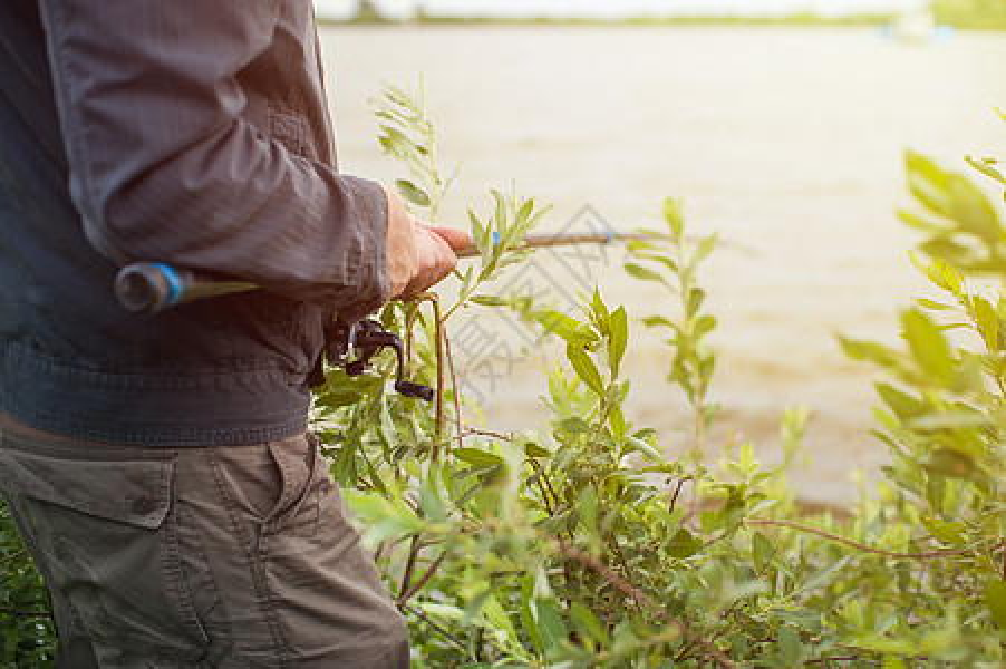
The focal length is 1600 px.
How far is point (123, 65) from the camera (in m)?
1.792
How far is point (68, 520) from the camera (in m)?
2.128
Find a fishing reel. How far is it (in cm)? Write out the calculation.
Position in the image: (364, 348)
Edges: (329, 326), (431, 391)
Size in the image = √((431 - 329)² + (391 - 326)²) = 121 px
Actual size ≈ 17.5 cm
Distance = focal length × actual size / size in the image = 1600 × 17.5 / 121 = 231.4 cm
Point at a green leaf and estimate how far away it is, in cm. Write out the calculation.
Position in the image: (929, 346)
Edges: (908, 311), (949, 380)
Size in the image = √((949 - 908)² + (380 - 311)²) = 80 px
Actual size ≈ 7.7 cm
Distance = focal length × actual size / size in the image = 1600 × 7.7 / 80 = 154.0 cm
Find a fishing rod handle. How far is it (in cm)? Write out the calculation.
Position in the image: (168, 286)
Edges: (114, 288), (255, 286)
Size in the image = √((255 - 114)² + (288 - 286)²) = 141 px
Actual size ≈ 16.0 cm
Distance = focal length × actual size / size in the image = 1600 × 16.0 / 141 = 181.6 cm
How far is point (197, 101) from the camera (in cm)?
183.5
